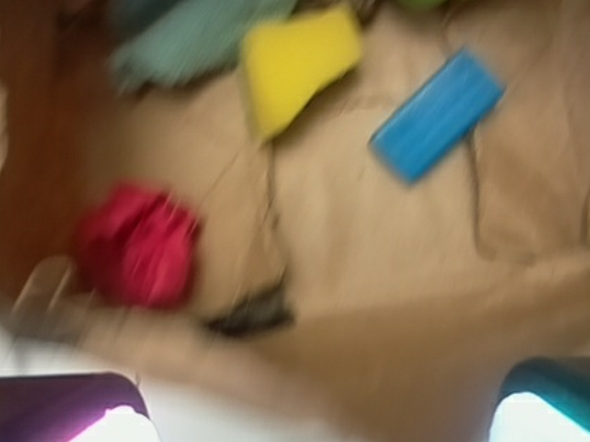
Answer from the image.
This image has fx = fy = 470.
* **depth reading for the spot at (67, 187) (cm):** 23
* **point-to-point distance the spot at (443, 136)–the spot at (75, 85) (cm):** 19
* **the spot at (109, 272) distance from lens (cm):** 22
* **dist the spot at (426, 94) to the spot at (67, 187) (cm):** 18
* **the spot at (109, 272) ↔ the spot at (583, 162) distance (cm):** 25
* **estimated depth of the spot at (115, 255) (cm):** 22
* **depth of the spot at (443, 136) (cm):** 23
